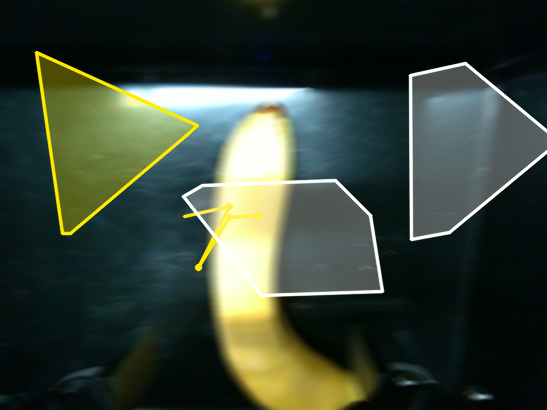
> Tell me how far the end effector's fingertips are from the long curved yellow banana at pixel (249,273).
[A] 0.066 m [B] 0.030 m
[B] 0.030 m
